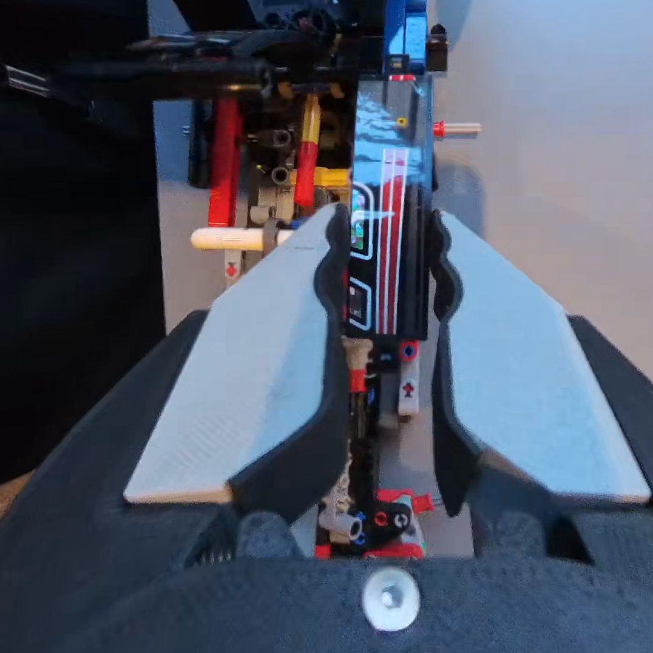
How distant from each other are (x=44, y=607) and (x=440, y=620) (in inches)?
1.66

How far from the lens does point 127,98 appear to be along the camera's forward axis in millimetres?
155

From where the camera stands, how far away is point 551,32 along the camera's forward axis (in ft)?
0.657

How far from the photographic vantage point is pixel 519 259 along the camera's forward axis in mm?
210

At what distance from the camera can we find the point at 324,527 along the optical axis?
0.661 feet

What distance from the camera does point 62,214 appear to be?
0.791 ft

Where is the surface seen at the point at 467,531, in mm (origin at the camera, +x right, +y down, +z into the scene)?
(64, 88, 222)

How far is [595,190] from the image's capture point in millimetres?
200

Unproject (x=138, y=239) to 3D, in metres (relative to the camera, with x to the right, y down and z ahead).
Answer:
(-0.097, -0.048, 0.268)

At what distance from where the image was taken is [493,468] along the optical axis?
68 mm

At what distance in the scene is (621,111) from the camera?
7.68 inches

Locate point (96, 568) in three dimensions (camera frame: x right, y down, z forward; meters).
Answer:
(-0.025, 0.027, 0.064)

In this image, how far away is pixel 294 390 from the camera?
0.267 feet
